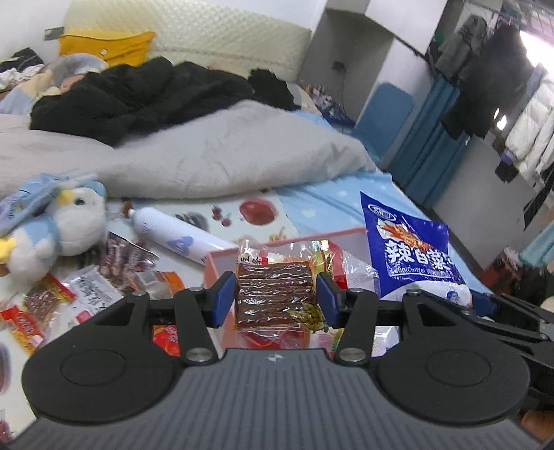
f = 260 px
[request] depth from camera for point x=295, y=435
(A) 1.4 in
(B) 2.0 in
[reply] (A)
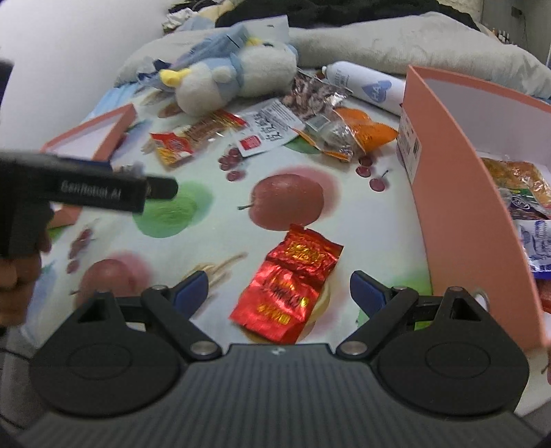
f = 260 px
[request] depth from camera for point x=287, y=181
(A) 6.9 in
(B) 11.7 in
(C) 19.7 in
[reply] (B)
